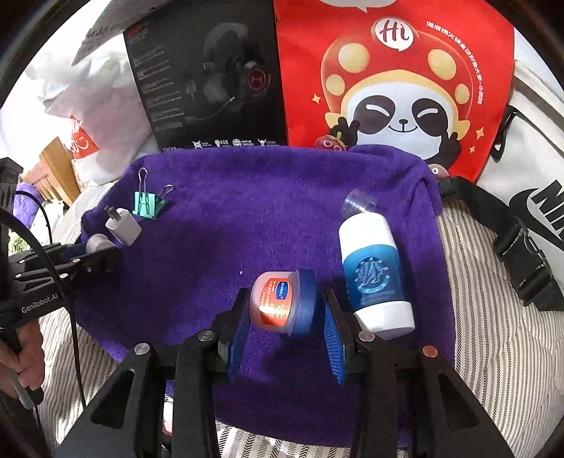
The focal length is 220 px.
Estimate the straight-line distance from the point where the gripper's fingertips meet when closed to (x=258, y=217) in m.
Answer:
0.08

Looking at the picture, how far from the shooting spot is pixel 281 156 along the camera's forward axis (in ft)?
0.63

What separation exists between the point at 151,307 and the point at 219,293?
0.196 feet

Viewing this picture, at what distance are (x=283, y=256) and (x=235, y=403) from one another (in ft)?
0.35

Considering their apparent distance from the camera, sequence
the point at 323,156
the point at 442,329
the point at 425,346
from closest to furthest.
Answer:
the point at 425,346, the point at 442,329, the point at 323,156

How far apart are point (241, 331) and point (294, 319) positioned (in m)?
0.03

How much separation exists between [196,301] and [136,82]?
0.978ft

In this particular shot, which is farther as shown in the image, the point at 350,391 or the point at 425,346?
the point at 350,391

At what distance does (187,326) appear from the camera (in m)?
0.13

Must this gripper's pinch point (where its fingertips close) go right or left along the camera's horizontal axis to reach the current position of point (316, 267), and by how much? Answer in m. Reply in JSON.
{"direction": "right", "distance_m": 0.020}

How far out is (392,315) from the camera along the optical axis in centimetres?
9.1

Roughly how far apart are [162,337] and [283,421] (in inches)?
3.87

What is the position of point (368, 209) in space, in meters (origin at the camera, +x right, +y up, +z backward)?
(0.059, 0.022, -0.148)

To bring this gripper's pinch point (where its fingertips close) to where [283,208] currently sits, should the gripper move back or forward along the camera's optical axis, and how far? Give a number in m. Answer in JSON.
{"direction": "forward", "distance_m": 0.057}

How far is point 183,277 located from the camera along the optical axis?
0.499 feet

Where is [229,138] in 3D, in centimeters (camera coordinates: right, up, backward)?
(-7.1, 12.5, -24.3)

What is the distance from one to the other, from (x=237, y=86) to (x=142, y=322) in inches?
9.51

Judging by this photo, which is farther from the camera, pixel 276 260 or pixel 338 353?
pixel 276 260

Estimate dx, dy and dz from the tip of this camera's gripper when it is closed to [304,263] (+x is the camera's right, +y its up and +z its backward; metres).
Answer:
(0.011, 0.019, -0.022)

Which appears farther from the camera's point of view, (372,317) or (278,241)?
(278,241)

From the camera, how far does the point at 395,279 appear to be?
102mm

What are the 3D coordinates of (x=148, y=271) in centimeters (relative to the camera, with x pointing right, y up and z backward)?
(-11.8, -2.8, -15.8)

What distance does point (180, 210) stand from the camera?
19.9 centimetres

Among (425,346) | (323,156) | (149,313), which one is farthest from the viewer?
(323,156)

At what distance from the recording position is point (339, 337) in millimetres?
75

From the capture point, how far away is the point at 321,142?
0.654 feet

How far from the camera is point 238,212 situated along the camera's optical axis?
0.617 ft
